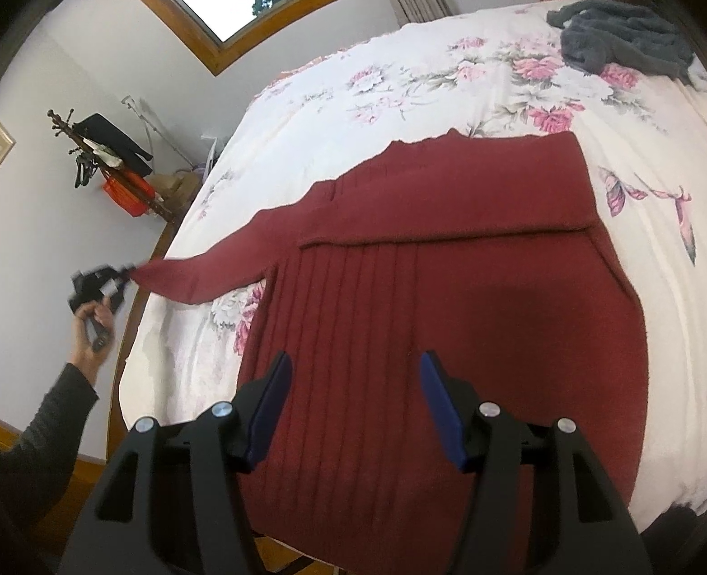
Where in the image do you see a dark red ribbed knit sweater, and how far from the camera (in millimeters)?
[427, 281], 282 millimeters

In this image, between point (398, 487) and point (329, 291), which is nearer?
point (398, 487)

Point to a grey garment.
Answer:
(627,33)

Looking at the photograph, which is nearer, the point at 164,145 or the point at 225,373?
the point at 225,373

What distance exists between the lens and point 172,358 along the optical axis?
18.11 inches

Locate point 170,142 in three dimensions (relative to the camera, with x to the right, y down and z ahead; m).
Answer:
(-1.774, -1.402, 1.949)

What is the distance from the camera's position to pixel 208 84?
5.099 feet

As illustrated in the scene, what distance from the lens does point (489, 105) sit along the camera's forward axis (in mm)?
383

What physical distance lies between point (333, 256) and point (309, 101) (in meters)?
0.775

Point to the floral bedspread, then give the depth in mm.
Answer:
(400,105), 533 mm

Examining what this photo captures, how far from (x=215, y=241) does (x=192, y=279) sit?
4.41 inches

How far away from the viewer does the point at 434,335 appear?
0.830ft

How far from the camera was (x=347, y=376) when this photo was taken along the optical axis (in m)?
0.277

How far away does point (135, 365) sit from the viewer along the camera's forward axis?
54.6 cm

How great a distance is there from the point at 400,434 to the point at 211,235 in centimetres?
61.2

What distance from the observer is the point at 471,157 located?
33.7 centimetres

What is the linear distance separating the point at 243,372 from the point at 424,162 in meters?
0.396

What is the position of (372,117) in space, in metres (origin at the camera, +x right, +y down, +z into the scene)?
(0.044, -0.404, 0.564)

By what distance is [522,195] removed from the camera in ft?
0.876
